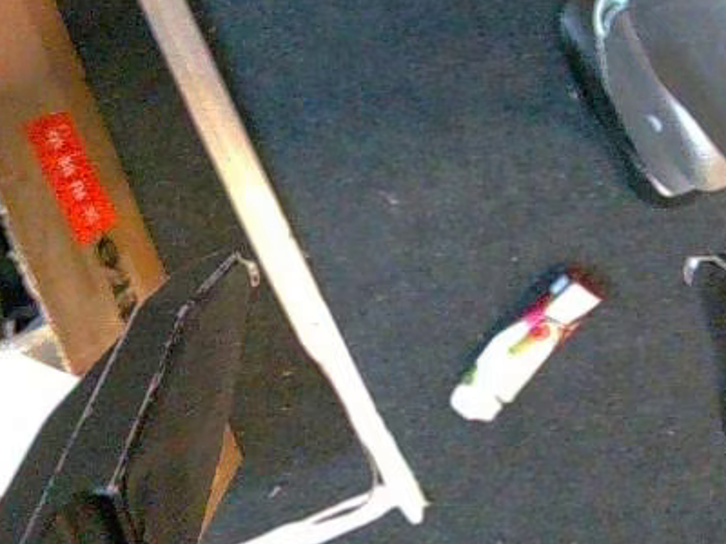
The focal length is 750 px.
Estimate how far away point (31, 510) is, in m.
0.064
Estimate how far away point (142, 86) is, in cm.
60.6
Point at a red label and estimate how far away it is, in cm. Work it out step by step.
Location: (82, 198)
Endpoints: (44, 118), (99, 234)
Apparent span = √((99 − 44)² + (234 − 118)²) = 128 px
Real span ≈ 9.1 cm
Depth = focal length × real span ÷ apparent span = 750 × 9.1 ÷ 128 = 53.3 cm
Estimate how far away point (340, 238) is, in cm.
63.0
